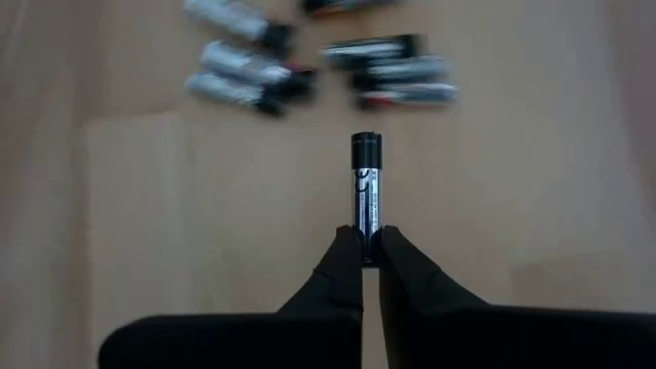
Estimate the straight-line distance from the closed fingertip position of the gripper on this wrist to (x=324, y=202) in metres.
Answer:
0.04

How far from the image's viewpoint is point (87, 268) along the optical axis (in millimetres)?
143

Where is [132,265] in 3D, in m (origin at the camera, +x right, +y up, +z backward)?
(-0.085, -0.034, -0.143)

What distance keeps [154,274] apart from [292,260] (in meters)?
0.06

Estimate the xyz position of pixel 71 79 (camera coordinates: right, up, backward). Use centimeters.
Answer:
(-12.1, 5.0, -15.4)

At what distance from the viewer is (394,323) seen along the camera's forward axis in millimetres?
76

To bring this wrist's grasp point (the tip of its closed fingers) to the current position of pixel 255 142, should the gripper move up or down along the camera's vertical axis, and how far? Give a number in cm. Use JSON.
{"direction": "up", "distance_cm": 3.8}

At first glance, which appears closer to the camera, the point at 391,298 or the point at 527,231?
the point at 391,298

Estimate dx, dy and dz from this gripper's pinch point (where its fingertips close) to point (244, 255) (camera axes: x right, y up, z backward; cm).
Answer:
(-4.8, -1.1, -3.4)

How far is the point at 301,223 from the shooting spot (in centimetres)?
14.5

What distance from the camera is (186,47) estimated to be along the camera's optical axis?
0.510 ft

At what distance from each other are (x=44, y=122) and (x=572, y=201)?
9.47 inches

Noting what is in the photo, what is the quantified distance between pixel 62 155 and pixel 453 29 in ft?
0.62

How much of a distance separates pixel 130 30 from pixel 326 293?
16.2cm

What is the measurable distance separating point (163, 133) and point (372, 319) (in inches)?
4.84

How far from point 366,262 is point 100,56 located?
0.515 ft

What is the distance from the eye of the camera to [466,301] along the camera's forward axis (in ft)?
0.20

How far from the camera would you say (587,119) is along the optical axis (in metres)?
0.15

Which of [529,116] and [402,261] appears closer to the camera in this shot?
[402,261]

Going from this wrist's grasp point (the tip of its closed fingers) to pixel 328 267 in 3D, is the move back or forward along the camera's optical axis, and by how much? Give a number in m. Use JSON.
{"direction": "back", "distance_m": 0.032}

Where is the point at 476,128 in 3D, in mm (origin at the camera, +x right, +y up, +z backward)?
(66, 26, -150)

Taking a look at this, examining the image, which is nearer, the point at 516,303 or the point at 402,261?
the point at 402,261

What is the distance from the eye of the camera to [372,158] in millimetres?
107

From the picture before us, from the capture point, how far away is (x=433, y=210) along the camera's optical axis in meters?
0.15

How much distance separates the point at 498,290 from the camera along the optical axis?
0.14m
